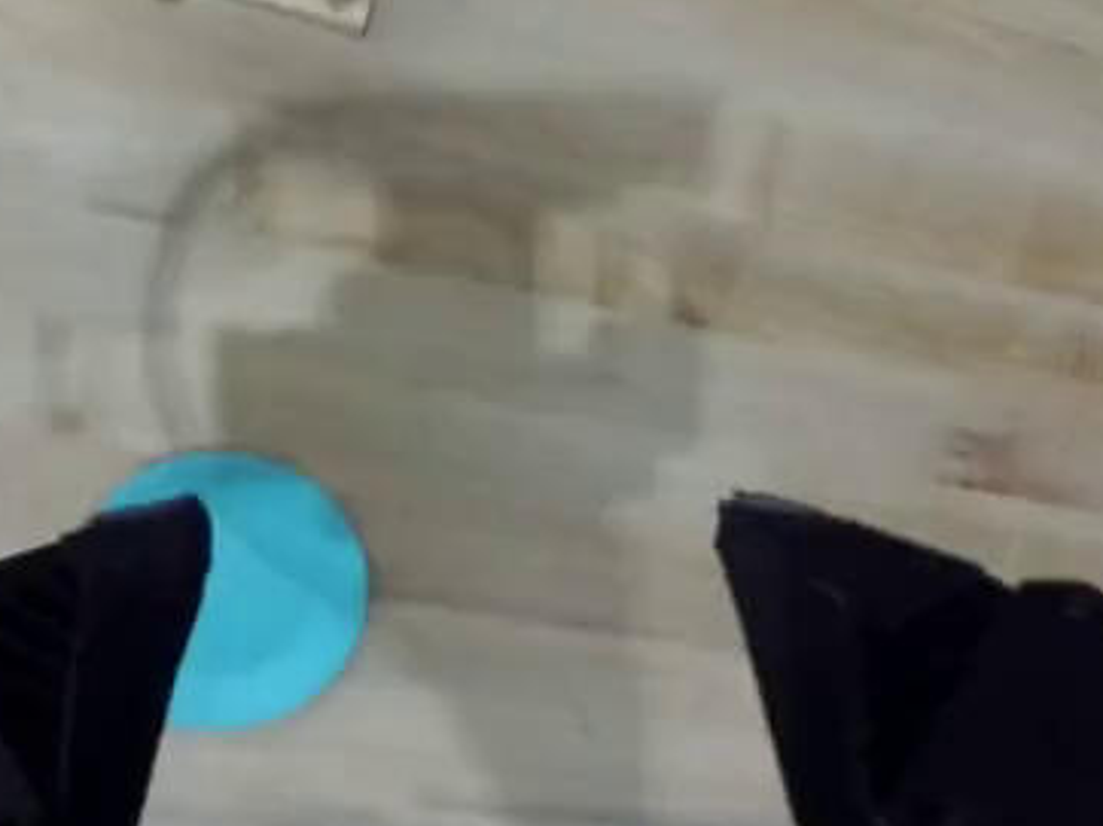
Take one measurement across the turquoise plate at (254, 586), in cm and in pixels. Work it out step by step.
Physical span ≈ 11.3 cm
Edge pixels: (210, 452), (289, 715)
Apparent span = √((289 − 210)² + (715 − 452)²) = 275 px
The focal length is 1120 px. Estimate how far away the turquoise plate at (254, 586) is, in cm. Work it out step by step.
Distance from the camera = focal length × physical span ÷ apparent span = 1120 × 11.3 ÷ 275 = 46.0 cm
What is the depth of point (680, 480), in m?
0.471
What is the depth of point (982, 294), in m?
0.477
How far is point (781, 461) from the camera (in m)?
0.476
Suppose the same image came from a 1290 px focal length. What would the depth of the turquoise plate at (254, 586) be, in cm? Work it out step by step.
Distance from the camera = focal length × physical span ÷ apparent span = 1290 × 11.3 ÷ 275 = 53.0 cm
